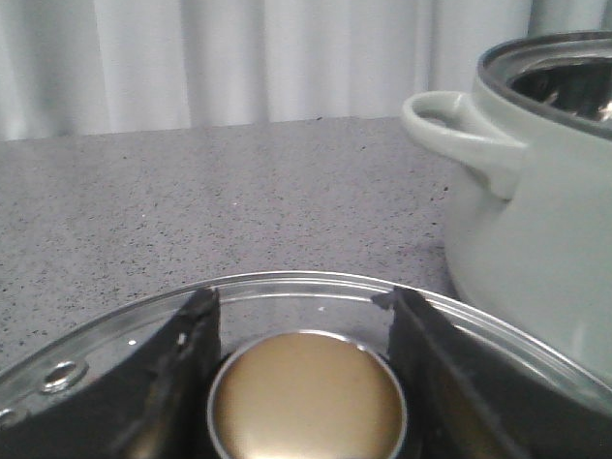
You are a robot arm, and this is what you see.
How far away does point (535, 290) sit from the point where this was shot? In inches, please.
7.9 in
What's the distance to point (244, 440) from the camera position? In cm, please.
8.6 cm
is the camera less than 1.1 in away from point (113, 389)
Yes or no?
No
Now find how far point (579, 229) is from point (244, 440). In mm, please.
147 mm
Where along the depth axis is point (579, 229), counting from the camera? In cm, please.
17.6 cm
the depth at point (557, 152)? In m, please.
0.176 m
